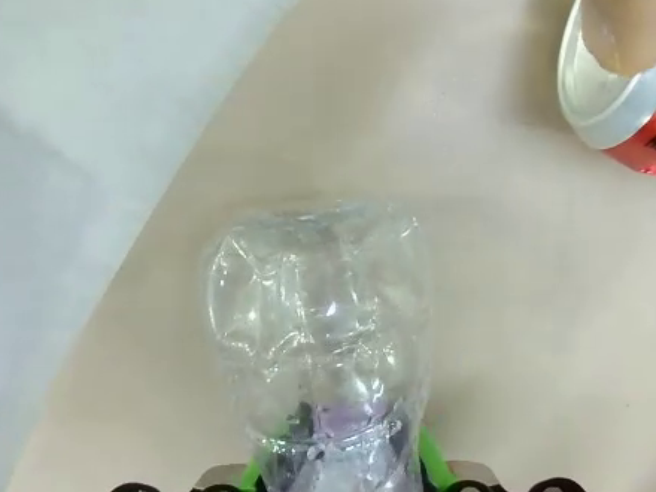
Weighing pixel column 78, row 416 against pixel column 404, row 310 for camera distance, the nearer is pixel column 404, row 310.
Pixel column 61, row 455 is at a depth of 163 millimeters.
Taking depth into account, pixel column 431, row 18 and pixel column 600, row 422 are 137 millimeters apart.
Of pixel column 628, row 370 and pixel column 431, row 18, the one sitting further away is pixel column 628, row 370.
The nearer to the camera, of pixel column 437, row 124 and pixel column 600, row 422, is pixel column 437, row 124.
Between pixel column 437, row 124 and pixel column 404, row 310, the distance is 48 millimeters.
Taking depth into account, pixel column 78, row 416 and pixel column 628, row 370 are 181 millimeters apart.
